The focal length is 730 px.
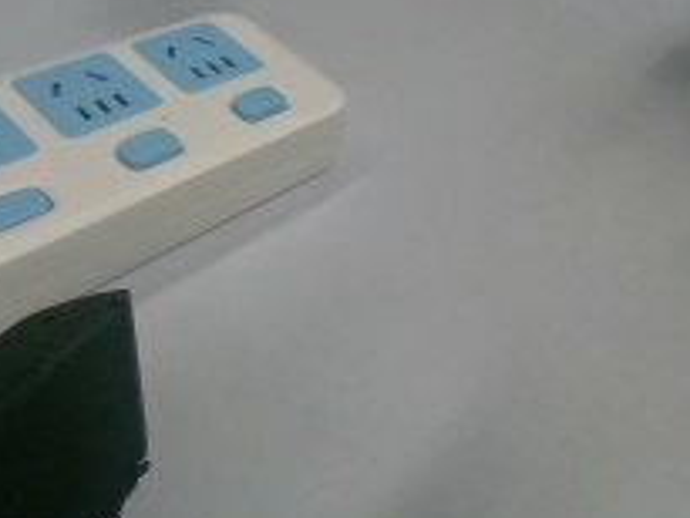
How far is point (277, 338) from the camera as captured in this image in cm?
22.4

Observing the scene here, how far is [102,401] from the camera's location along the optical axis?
0.081m

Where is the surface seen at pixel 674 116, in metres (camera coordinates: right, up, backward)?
(0.161, 0.070, -0.343)

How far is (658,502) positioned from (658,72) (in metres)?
0.246

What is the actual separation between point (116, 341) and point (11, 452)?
0.059 feet

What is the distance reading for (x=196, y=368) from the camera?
0.698ft

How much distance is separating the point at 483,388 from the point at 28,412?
0.170 m

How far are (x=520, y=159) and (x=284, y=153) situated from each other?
0.107 m

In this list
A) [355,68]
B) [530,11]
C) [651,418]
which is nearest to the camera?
[651,418]

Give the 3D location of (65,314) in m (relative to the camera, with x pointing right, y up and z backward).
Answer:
(-0.031, -0.006, -0.084)

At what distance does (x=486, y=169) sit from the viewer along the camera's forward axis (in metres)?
0.292

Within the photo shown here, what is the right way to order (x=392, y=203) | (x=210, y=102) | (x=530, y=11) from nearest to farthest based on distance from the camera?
(x=210, y=102) < (x=392, y=203) < (x=530, y=11)

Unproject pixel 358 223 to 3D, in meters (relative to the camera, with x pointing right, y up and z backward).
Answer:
(0.005, 0.012, -0.261)

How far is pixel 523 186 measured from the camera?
28.9 cm

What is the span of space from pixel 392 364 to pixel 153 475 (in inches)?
2.93

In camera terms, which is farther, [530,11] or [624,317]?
[530,11]

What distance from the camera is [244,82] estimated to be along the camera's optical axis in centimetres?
25.7

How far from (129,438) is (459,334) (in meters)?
0.160

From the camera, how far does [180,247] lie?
241 millimetres

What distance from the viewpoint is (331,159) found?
0.894ft

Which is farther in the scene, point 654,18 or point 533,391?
point 654,18

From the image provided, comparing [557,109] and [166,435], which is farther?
[557,109]

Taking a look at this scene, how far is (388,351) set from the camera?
226 millimetres
